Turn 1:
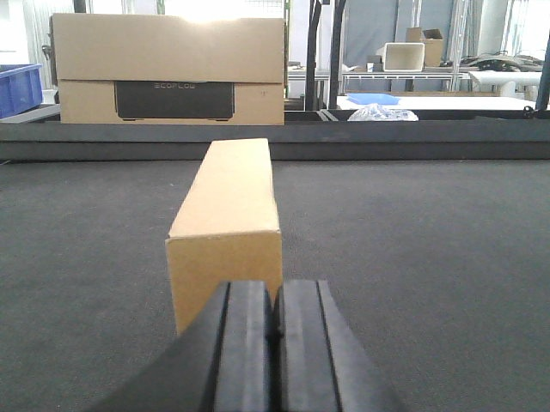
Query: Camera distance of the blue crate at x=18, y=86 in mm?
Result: 1679
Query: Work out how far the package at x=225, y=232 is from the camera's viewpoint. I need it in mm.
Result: 195
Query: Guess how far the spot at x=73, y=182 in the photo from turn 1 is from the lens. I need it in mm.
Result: 773
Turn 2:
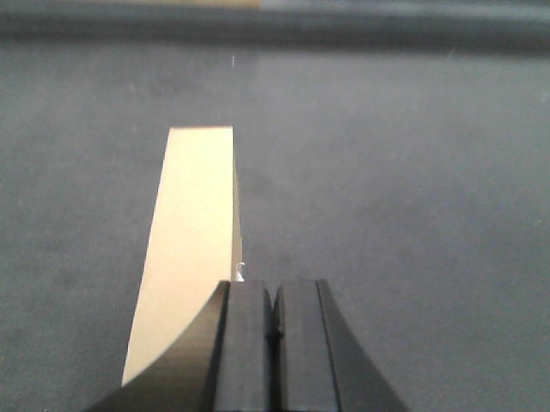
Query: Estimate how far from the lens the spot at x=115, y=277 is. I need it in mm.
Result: 420
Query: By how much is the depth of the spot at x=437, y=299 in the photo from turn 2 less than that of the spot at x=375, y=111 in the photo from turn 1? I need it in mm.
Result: 1296
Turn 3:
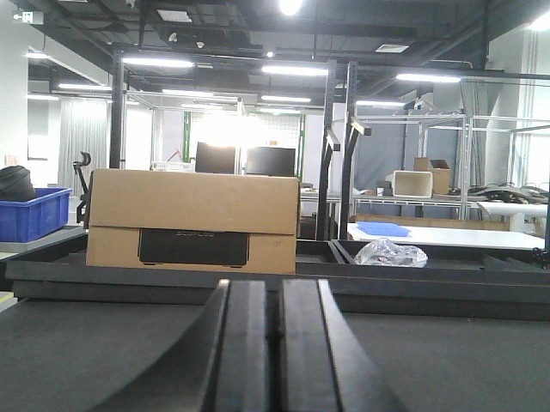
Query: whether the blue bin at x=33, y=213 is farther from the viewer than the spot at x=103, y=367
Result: Yes
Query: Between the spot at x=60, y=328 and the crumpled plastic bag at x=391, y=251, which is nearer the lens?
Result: spot at x=60, y=328
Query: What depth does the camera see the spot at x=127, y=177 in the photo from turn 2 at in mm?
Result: 518
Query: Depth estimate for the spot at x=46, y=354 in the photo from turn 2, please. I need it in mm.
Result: 364
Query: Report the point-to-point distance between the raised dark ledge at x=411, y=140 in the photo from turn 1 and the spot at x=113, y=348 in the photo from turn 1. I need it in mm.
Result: 776
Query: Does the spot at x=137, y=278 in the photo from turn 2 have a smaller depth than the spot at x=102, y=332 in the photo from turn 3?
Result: Yes
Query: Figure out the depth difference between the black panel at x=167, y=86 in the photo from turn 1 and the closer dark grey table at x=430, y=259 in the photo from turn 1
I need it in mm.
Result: 393
